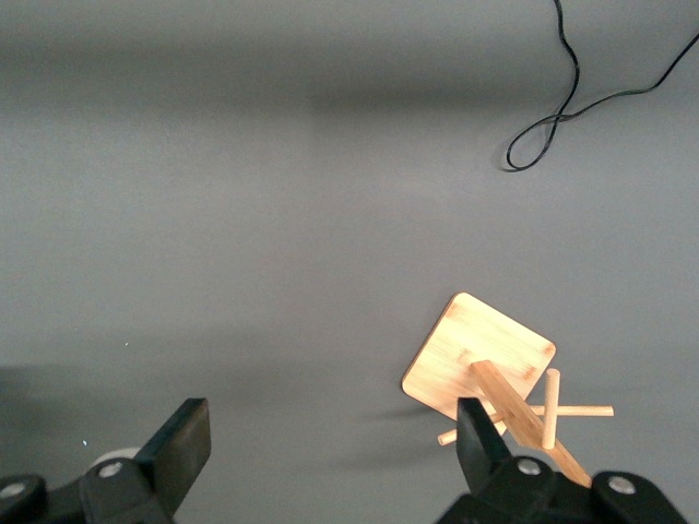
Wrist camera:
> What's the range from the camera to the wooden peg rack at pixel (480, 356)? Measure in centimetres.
57.3 cm.
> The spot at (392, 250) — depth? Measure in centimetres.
56.7 cm.
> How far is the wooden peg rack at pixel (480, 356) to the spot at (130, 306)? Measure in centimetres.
48.2 cm.
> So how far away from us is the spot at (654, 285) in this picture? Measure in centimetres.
57.3 cm.
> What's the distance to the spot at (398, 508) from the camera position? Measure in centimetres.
60.9 cm.
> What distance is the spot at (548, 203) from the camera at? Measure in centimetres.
56.1 cm.
